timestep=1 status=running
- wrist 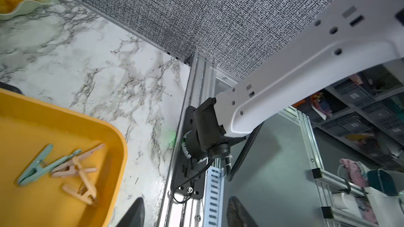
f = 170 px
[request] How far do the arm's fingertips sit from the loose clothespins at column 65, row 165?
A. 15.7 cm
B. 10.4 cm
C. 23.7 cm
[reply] C
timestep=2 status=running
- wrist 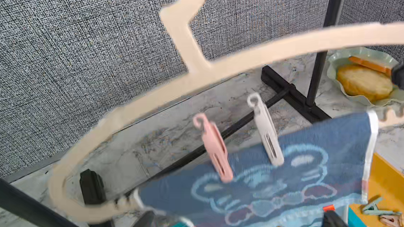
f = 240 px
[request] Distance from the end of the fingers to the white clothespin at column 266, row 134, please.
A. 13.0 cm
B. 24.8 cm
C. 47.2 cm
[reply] A
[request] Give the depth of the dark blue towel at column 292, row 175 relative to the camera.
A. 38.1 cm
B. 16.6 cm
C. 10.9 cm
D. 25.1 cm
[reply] D
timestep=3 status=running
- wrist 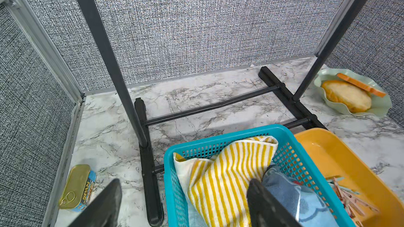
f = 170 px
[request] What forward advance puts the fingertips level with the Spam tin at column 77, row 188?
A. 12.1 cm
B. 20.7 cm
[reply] B
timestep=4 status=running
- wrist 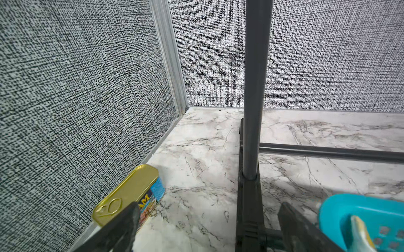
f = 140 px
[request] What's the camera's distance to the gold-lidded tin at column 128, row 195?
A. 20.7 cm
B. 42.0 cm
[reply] A
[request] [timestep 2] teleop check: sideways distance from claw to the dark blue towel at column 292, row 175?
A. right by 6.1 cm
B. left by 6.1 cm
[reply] A
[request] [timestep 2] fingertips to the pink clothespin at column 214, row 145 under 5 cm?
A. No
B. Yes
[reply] A
